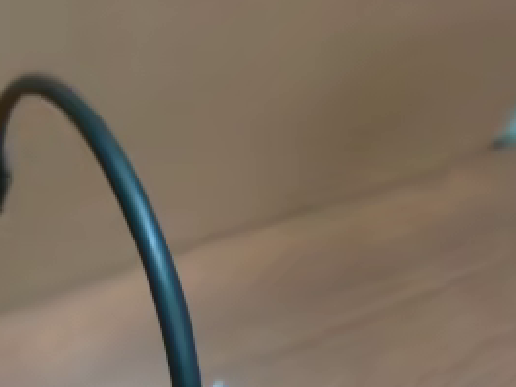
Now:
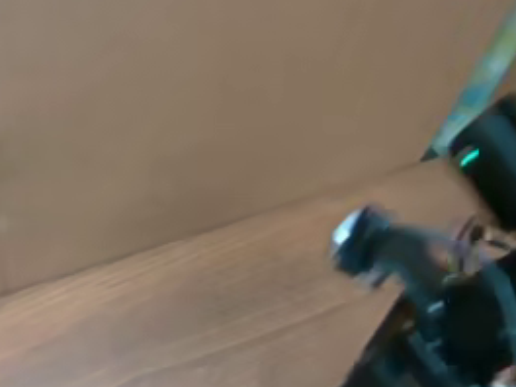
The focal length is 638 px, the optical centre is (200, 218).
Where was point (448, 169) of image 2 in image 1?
out of view
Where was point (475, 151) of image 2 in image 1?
moved
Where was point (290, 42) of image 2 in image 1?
[387, 23]
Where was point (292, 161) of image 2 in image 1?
[372, 145]
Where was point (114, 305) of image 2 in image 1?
[199, 290]
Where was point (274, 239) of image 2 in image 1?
[352, 224]
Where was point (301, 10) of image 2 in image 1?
out of view
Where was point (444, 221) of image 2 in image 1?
out of view
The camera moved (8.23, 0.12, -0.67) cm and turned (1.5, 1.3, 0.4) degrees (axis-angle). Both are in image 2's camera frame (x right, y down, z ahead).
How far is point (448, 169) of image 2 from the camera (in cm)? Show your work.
In image 1: out of view, so can't triangulate
Estimated depth ≈ 101.8 cm
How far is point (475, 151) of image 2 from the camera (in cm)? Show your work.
In image 1: it moved, so can't triangulate
Estimated depth ≈ 35.6 cm
